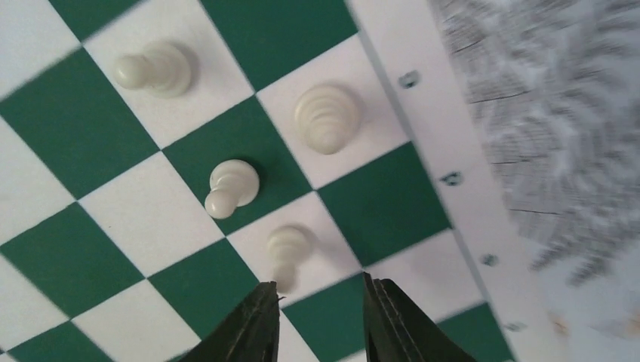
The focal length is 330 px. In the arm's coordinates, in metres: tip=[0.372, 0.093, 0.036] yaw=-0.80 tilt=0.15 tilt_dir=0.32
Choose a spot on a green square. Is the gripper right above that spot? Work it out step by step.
Green square: pixel (380, 201)
Spot straight below the gripper: (324, 253)
Gap right in the picture ~ 0.020 m
Gap up in the picture ~ 0.021 m
Picture right, in the arm's axes = (cos(yaw), sin(yaw)) = (cos(-0.80), sin(-0.80)) = (0.697, -0.717)
Picture up, in the arm's axes = (-sin(yaw), cos(yaw)) = (0.717, 0.697)
Move = gap right * picture right + gap up * picture up = 0.020 * (0.697, -0.717) + 0.021 * (0.717, 0.697) = (0.029, 0.000) m
Goal = tip + move = (0.372, 0.093) + (0.029, 0.000) = (0.401, 0.093) m
Length of the move = sqrt(0.029**2 + 0.000**2) = 0.029 m
Lined up (within 0.02 m)? 0.029 >= 0.02, so no
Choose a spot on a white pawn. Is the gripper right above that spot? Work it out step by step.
White pawn: pixel (154, 71)
Spot straight below the gripper: (324, 253)
Gap right in the picture ~ -0.043 m
Gap up in the picture ~ 0.064 m
Picture right, in the arm's axes = (cos(yaw), sin(yaw)) = (cos(-0.80), sin(-0.80)) = (0.697, -0.717)
Picture up, in the arm's axes = (-sin(yaw), cos(yaw)) = (0.717, 0.697)
Move = gap right * picture right + gap up * picture up = -0.043 * (0.697, -0.717) + 0.064 * (0.717, 0.697) = (0.016, 0.075) m
Goal = tip + move = (0.372, 0.093) + (0.016, 0.075) = (0.388, 0.168) m
Length of the move = sqrt(0.016**2 + 0.075**2) = 0.077 m
Lined up (within 0.02 m)? 0.077 >= 0.02, so no
